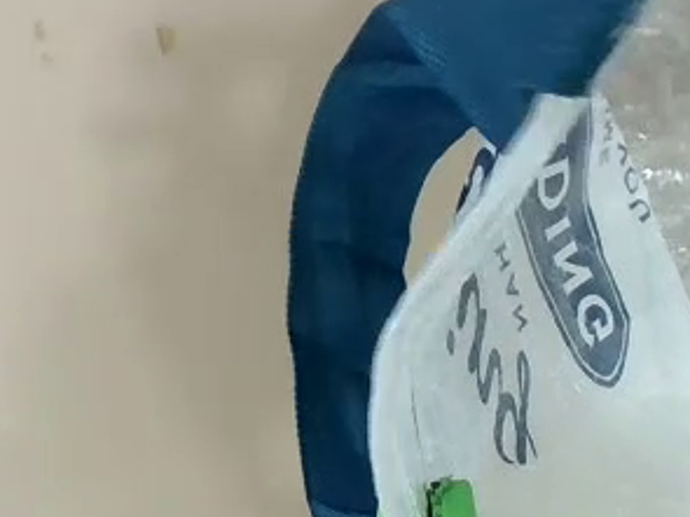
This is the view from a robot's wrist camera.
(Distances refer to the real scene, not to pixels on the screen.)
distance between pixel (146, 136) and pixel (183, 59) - 36 millimetres
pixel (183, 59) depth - 349 millimetres
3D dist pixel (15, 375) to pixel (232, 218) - 128 millimetres
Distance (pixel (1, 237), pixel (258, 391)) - 137 millimetres
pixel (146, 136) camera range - 355 millimetres
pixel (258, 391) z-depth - 372 millimetres
